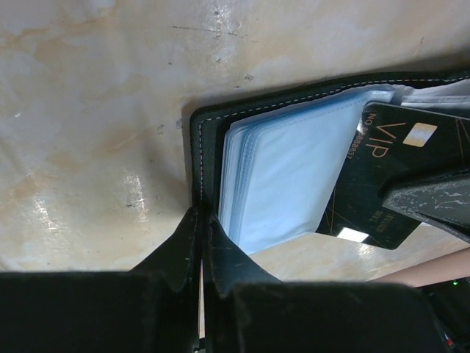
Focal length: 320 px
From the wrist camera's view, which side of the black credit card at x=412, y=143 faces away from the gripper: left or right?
Right

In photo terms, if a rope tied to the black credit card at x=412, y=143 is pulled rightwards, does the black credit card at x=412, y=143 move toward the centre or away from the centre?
Away from the centre

